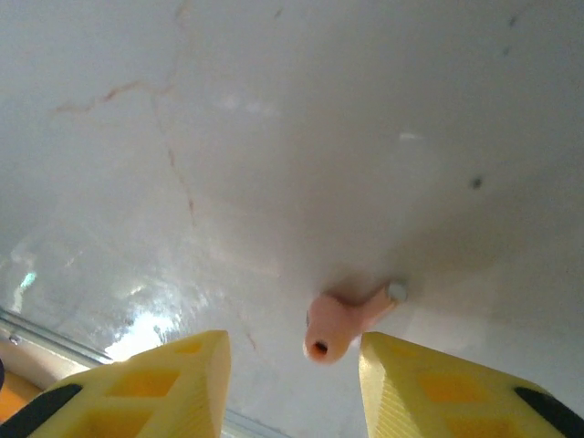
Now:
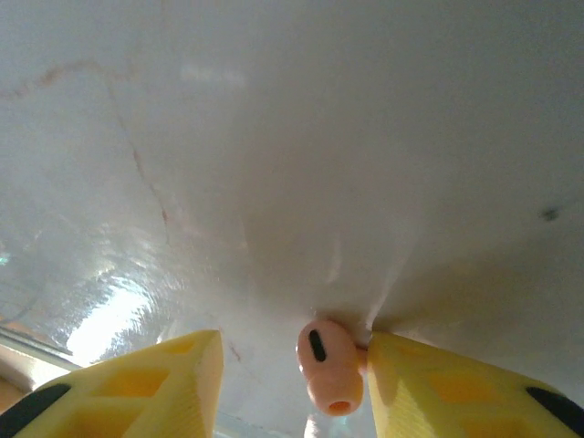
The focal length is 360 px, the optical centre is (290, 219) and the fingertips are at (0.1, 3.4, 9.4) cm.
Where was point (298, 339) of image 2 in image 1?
[307, 317]
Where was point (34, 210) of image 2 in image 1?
[79, 226]
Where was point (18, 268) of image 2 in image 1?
[63, 281]
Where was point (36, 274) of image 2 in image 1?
[79, 285]
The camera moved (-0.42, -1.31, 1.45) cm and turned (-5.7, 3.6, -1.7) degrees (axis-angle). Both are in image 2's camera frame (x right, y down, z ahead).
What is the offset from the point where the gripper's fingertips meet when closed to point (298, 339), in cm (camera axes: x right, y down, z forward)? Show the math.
In image 1: (307, 317)
Lens distortion: small
With the camera's turn undone = (307, 317) rotated by (5.7, -3.6, 1.7) degrees = (282, 279)
Shift in y = 279 - 339 = -60 px
Pixels from centre = 279 - 219 = 60 px
Depth = (focal length * move down - pixels from centre * move ahead) / shift = (360 * (-1.31) - 60 * 1.45) / (-60) = (-471.6 - 87) / (-60) = -558.6 / (-60) = 9.3 cm
Right of the camera = (x - centre x) * depth / focal length = (298 - 290) * 9.3 / 360 = 0.2 cm
Down from the camera = (y - centre y) * depth / focal length = (339 - 219) * 9.3 / 360 = 3.1 cm
From the fingertips = (right, down, depth) - fingertips = (0.2, 3.1, 9.3) - (0.1, 3.4, 9.4) = (0.1, -0.3, -0.1) cm
Would closing now pinch that exact spot? yes
